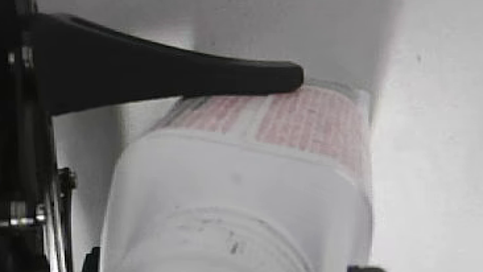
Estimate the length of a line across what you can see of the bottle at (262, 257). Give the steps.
True size ≈ 5.1 cm
Opposite edges: (102, 245), (350, 264)
Apparent size = √((350 − 102)² + (264 − 245)²) = 249 px
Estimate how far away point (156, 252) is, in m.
0.109
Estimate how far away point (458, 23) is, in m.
0.195
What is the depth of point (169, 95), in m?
0.159
